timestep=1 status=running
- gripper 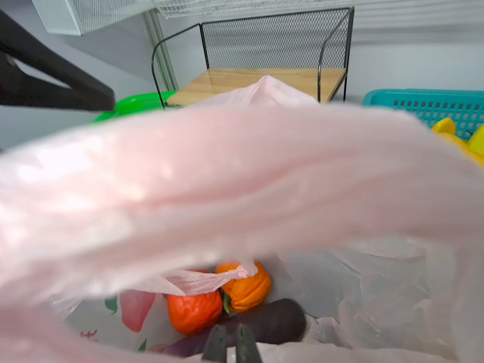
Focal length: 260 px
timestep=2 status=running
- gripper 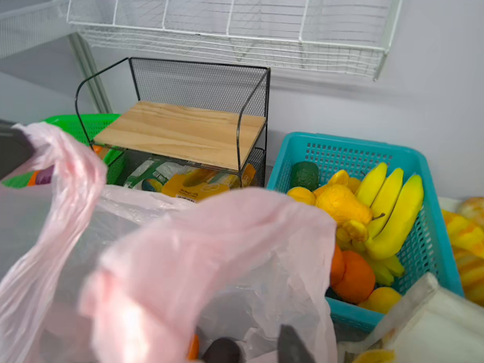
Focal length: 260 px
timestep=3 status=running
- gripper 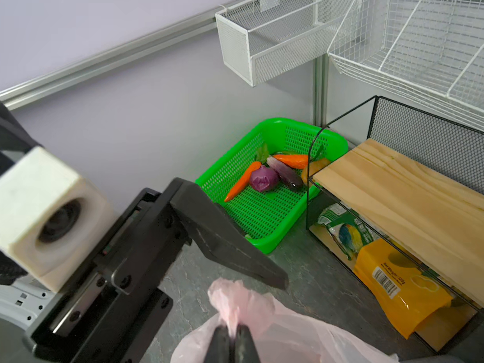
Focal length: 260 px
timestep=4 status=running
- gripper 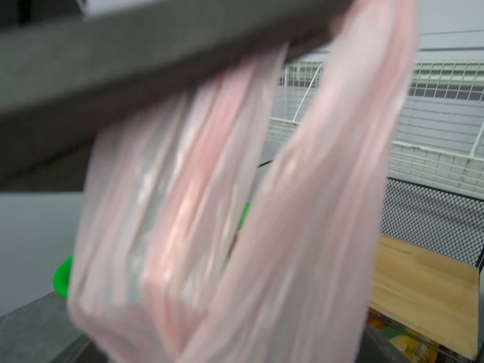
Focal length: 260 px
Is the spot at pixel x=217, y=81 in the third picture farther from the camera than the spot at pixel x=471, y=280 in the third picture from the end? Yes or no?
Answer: yes
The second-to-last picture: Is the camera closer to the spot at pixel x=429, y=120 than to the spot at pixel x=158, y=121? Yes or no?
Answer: yes
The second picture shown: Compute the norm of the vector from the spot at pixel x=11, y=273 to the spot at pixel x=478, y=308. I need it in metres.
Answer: 0.284
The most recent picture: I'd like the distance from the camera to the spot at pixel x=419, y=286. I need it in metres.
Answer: 0.317
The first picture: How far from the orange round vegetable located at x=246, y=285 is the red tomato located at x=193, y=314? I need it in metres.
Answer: 0.069
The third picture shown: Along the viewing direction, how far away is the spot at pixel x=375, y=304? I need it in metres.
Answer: 0.486
